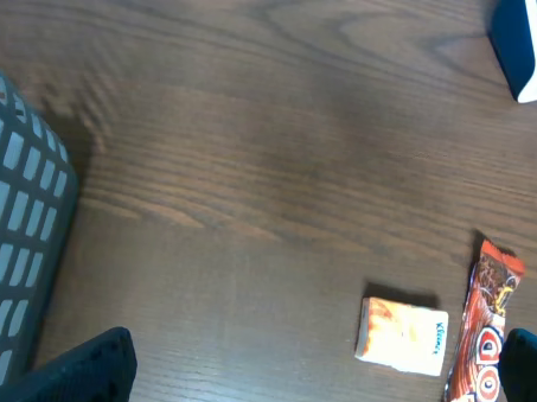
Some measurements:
fingertip move to the red snack packet (millimeters; positive means left and down and forward) = [-137, 206, 161]
